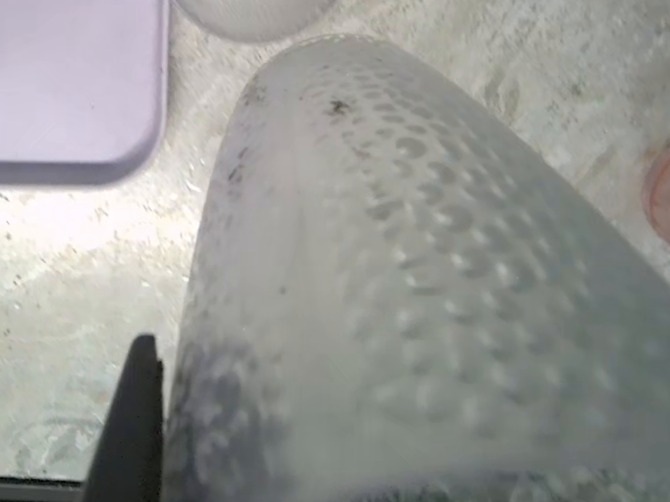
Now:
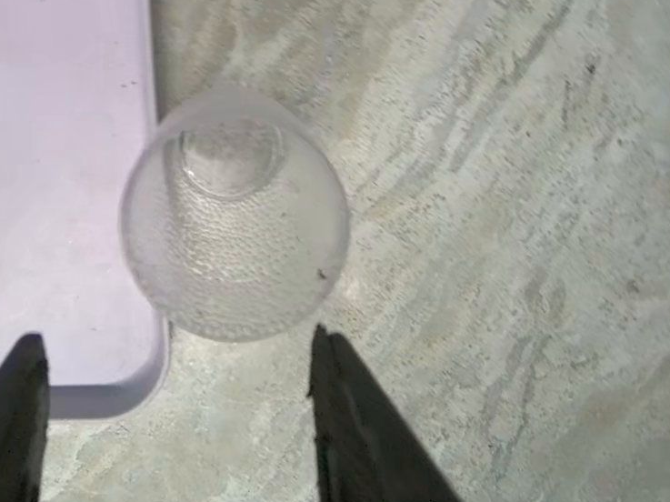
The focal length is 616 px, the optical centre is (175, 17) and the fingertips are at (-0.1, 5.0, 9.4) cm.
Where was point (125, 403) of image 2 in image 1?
[116, 177]
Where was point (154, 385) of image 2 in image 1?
[145, 161]
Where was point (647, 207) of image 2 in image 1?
[593, 18]
